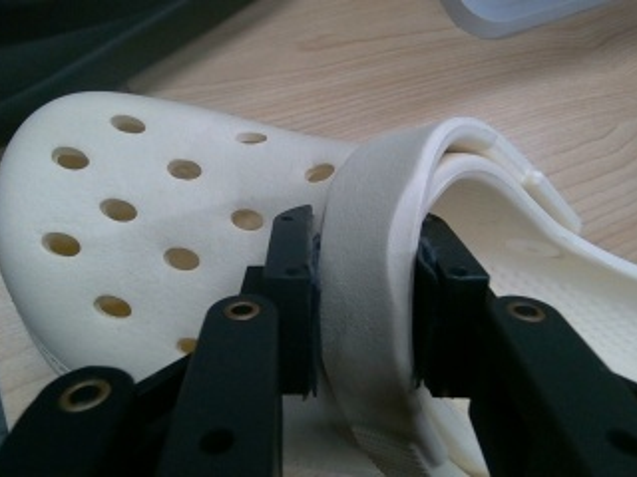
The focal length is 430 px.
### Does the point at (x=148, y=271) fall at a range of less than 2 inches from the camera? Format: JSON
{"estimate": false}

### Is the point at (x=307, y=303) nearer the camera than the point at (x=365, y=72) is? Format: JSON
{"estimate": true}

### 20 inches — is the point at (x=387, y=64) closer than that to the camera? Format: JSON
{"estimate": true}

